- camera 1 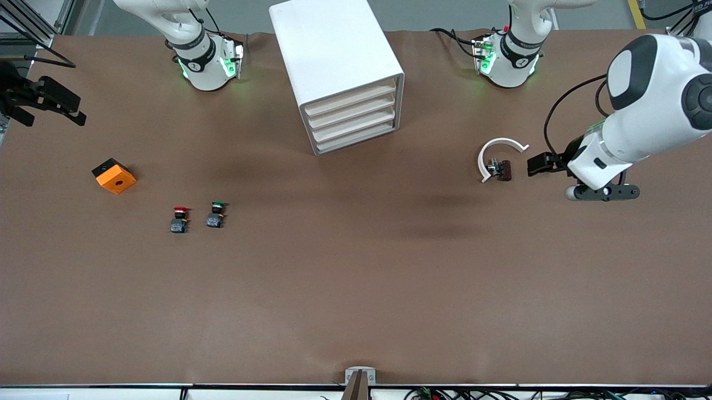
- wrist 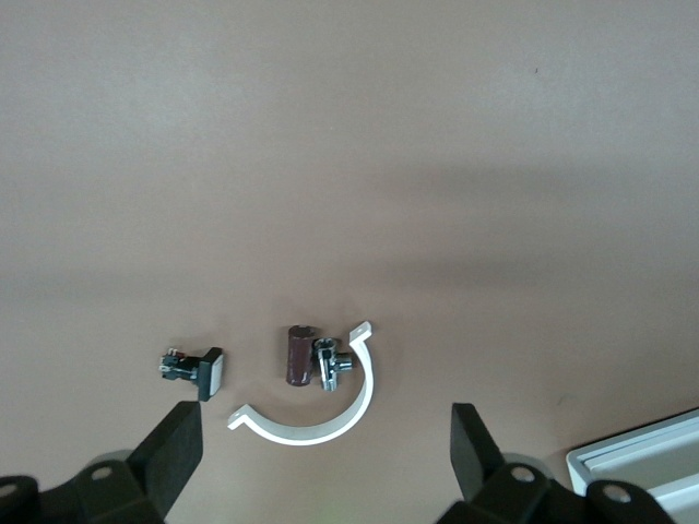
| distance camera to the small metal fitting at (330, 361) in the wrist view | 46.3 centimeters |
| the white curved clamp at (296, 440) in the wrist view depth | 49.0 centimeters |
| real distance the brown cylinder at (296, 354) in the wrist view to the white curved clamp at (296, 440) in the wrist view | 11.6 centimeters |
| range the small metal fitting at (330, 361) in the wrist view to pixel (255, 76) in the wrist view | 29.7 centimeters |
